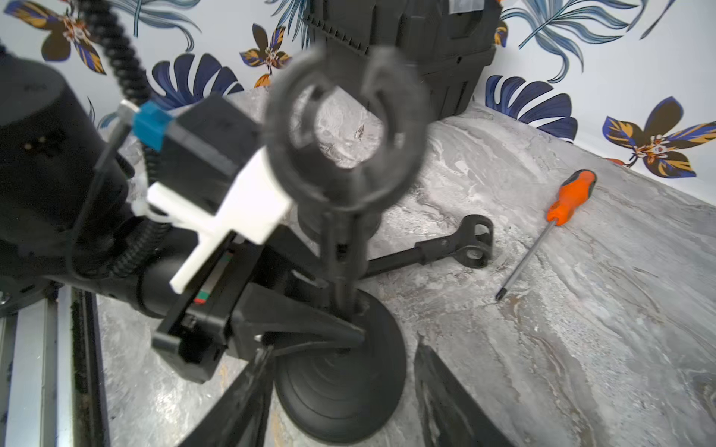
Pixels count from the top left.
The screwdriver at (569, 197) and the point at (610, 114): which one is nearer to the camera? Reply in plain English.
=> Measured from the camera, the closer of the screwdriver at (569, 197) and the point at (610, 114) is the screwdriver at (569, 197).
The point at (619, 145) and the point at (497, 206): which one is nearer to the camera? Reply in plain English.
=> Measured from the camera, the closer of the point at (619, 145) and the point at (497, 206) is the point at (497, 206).
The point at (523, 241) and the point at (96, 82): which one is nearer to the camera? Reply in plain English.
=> Measured from the camera, the closer of the point at (523, 241) and the point at (96, 82) is the point at (523, 241).
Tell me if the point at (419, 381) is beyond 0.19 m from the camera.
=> no
